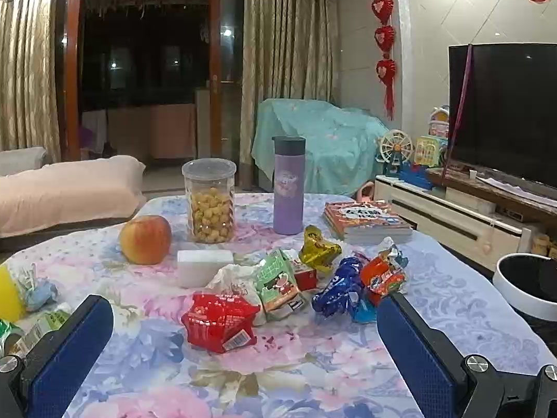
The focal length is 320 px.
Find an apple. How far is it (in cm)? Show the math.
Location: (144, 237)
Edges: (145, 215), (145, 265)
Size in the image = 265 - 215 = 50 px
Actual size: about 8.3 cm
Distance = focal length * actual size / size in the image = 320 * 8.3 / 50 = 53.1 cm
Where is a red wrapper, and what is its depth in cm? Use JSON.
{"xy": [218, 322], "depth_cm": 31.3}
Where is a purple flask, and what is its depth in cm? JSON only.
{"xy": [287, 184], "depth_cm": 62.3}
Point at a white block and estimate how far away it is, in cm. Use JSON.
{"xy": [205, 266], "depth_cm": 43.7}
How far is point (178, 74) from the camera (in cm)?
342.7
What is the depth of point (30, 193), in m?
1.46
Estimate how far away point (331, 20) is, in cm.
275.0
